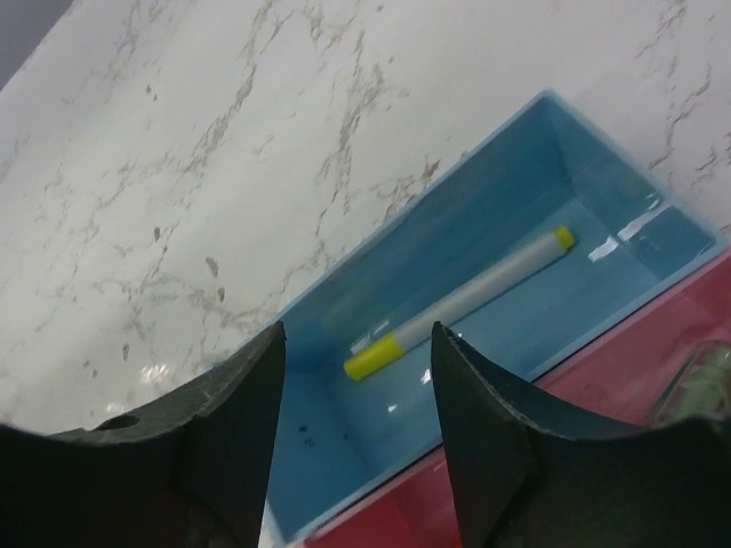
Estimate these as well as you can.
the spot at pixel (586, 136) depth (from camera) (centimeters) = 15
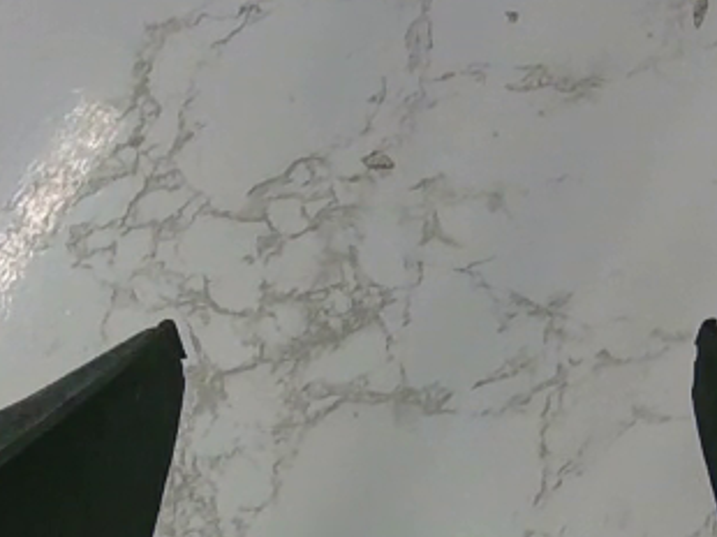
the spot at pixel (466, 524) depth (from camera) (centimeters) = 36
